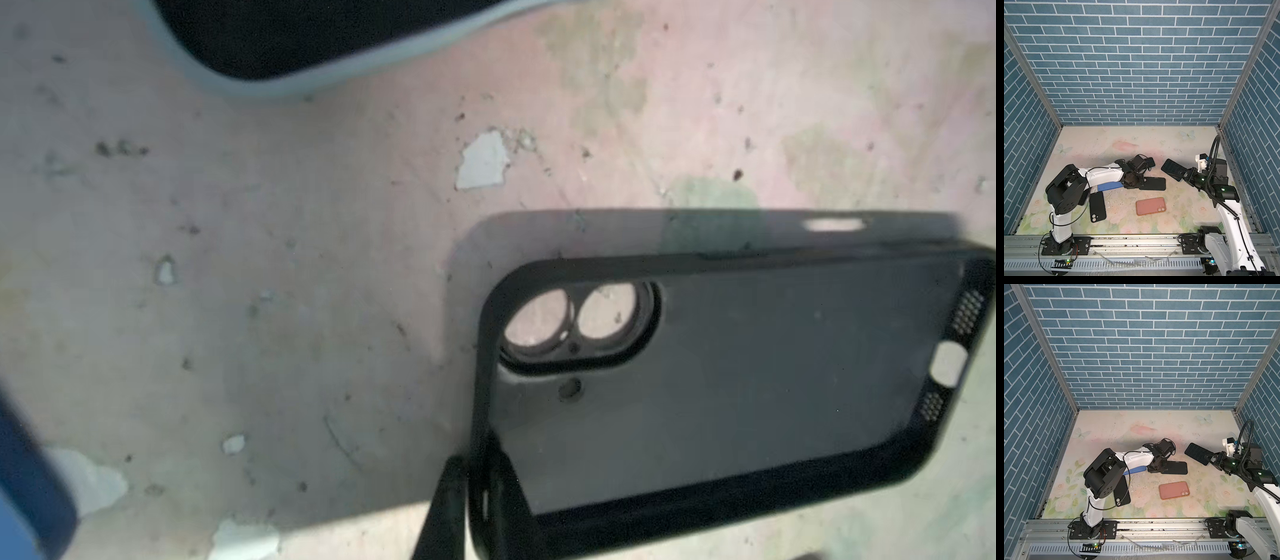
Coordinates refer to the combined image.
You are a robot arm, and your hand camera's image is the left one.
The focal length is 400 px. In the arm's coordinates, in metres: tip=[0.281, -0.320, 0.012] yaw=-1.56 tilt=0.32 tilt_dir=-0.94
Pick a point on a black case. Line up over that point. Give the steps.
Black case: pixel (754, 375)
Going straight down, the gripper lands at: (466, 462)
Error right in the picture: about 0.080 m
Error up in the picture: about 0.010 m
Picture right, in the arm's axes = (cos(yaw), sin(yaw)) = (cos(-1.56), sin(-1.56)) = (0.011, -1.000)
Picture up, in the arm's axes = (-sin(yaw), cos(yaw)) = (1.000, 0.011)
Move = error right * picture right + error up * picture up = 0.080 * (0.011, -1.000) + 0.010 * (1.000, 0.011) = (0.011, -0.080) m
New position = tip + move = (0.281, -0.320) + (0.011, -0.080) = (0.292, -0.400) m
Distance to move = sqrt(0.011^2 + (-0.080)^2) = 0.081 m
Already lined up (within 0.02 m)? 0.081 >= 0.02, so no
